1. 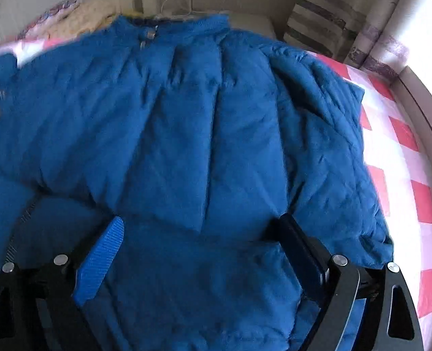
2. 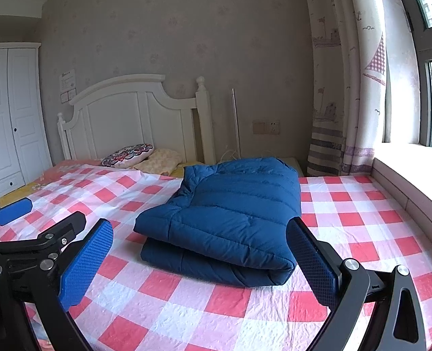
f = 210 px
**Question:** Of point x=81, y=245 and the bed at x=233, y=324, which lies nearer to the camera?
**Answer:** point x=81, y=245

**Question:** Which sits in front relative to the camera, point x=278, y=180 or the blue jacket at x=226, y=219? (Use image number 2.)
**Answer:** the blue jacket at x=226, y=219

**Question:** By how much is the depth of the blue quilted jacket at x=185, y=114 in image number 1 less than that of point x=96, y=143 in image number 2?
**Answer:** 143.1 cm

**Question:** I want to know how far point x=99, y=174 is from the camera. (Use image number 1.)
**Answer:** 11.9 cm

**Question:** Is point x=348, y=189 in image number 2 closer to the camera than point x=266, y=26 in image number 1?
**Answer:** yes

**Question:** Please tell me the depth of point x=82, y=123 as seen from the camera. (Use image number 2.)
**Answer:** 155.8 cm

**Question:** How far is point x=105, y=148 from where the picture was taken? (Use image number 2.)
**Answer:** 156.3 cm

